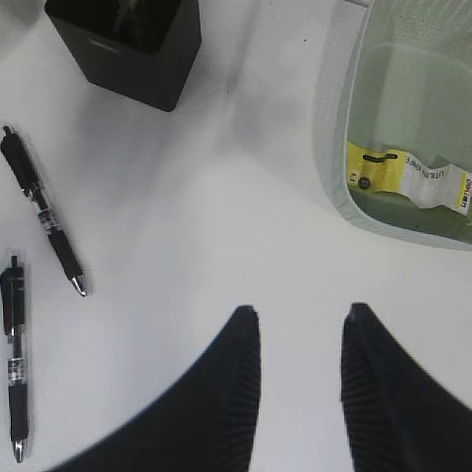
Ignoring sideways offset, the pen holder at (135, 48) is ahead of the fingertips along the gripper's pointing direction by 23.0cm.
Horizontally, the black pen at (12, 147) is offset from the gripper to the left.
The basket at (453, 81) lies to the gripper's right.
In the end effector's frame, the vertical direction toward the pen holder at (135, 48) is up.
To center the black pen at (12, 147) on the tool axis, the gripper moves 21.7cm to the left and 3.3cm down.
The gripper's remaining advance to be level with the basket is 36.2cm.
